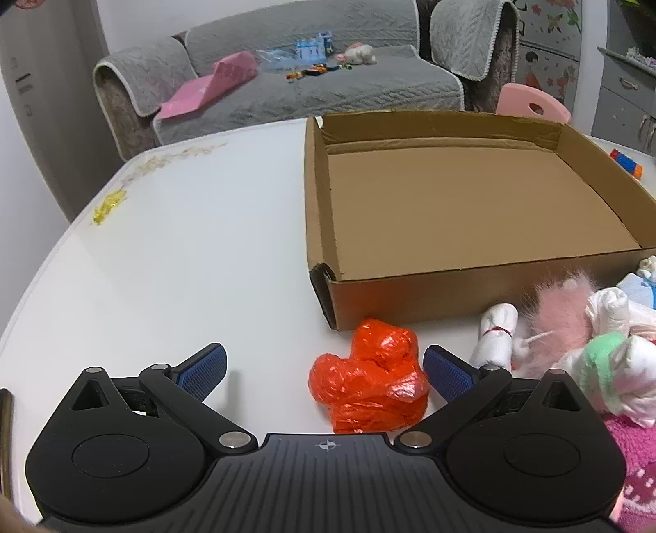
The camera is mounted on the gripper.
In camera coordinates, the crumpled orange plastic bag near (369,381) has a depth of 12.2 cm.
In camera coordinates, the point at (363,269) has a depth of 20.6 cm.
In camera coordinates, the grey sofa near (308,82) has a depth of 94.3 cm.
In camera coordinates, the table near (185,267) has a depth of 23.5 cm.
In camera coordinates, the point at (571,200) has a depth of 23.4 cm.
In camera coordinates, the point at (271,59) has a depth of 106.8 cm.
